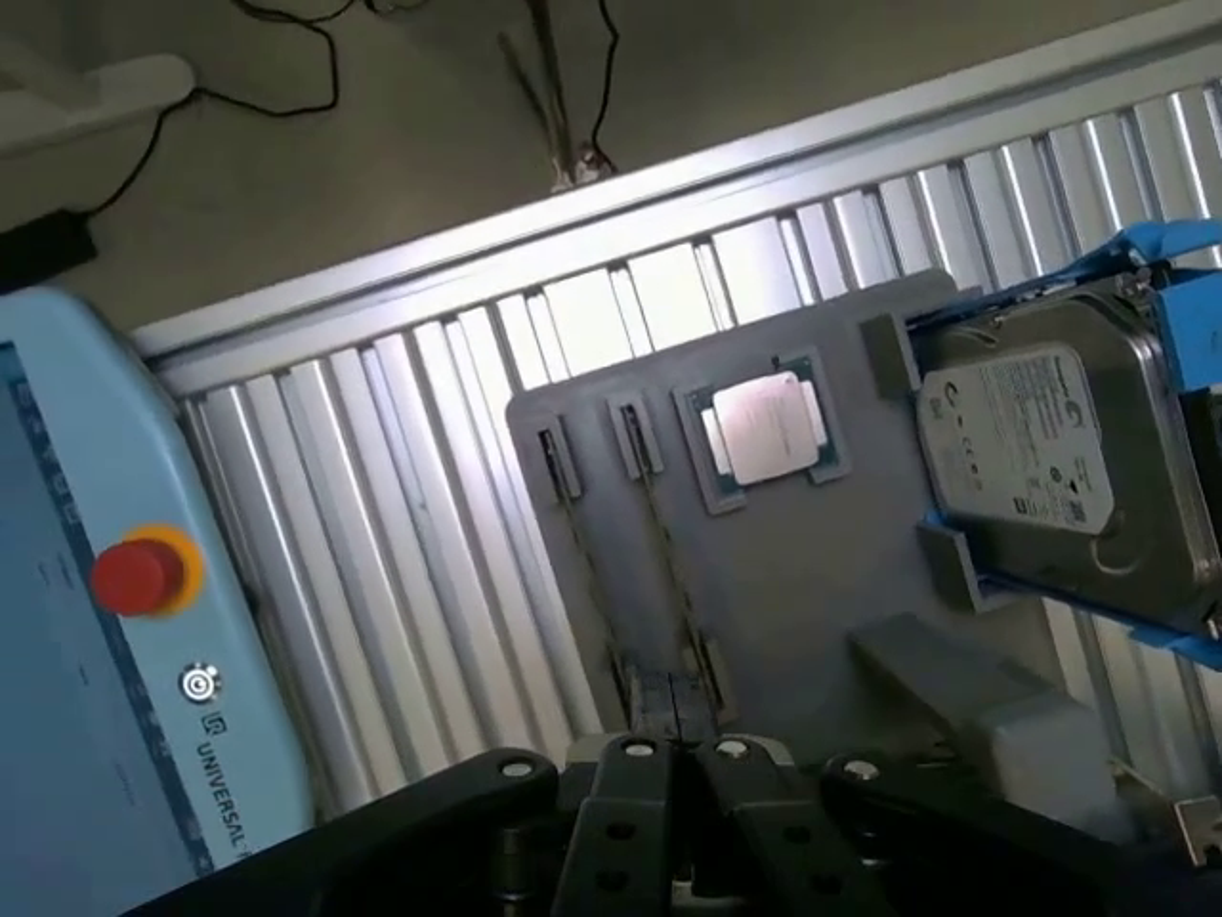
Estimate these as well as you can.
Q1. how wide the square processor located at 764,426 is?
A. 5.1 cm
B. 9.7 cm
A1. A

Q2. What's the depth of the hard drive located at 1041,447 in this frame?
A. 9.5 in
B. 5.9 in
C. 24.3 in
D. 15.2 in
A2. A

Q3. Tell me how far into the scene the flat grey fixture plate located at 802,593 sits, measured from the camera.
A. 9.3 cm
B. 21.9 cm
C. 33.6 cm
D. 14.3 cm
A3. C

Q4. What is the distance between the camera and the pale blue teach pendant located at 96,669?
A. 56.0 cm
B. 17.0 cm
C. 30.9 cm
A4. C

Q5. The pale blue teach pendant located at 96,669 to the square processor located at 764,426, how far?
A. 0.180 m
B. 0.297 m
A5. B

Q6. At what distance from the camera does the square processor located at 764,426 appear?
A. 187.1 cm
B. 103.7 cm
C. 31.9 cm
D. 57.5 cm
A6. C

